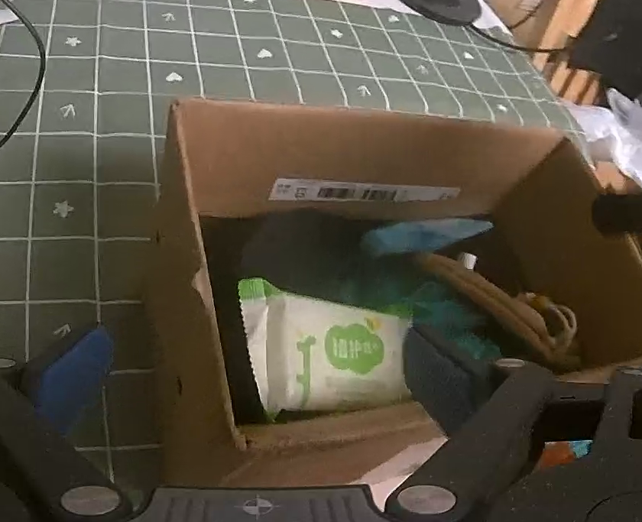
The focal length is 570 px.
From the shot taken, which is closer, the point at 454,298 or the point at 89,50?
the point at 454,298

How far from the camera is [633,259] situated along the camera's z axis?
0.312 meters

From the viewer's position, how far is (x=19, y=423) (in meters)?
0.075

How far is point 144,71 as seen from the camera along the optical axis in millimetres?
479

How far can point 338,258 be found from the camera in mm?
305

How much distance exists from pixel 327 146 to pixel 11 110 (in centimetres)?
28.6

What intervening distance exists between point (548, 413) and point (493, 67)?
68.8cm

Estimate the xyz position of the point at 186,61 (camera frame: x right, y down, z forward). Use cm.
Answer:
(-12.6, -18.9, 50.4)

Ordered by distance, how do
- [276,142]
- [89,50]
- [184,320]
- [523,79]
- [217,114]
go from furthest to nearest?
[523,79]
[89,50]
[276,142]
[217,114]
[184,320]

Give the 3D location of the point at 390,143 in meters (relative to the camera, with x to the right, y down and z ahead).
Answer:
(0.040, -0.065, 0.311)

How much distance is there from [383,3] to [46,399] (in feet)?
2.309

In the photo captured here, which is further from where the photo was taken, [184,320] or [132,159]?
[132,159]

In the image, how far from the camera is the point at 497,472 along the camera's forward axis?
2.86 inches

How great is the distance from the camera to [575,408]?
0.092 meters

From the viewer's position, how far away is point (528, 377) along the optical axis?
3.98 inches

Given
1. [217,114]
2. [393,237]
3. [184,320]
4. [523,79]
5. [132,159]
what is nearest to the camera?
[184,320]

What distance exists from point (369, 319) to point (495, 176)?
0.147 metres

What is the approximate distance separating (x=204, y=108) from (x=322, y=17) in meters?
0.428

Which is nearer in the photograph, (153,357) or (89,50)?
(153,357)

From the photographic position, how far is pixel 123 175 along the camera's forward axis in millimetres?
416

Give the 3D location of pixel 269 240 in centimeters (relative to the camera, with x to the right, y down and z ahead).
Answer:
(-2.6, -1.0, 28.8)

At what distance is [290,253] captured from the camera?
28.7 cm

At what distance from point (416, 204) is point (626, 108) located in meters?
0.598
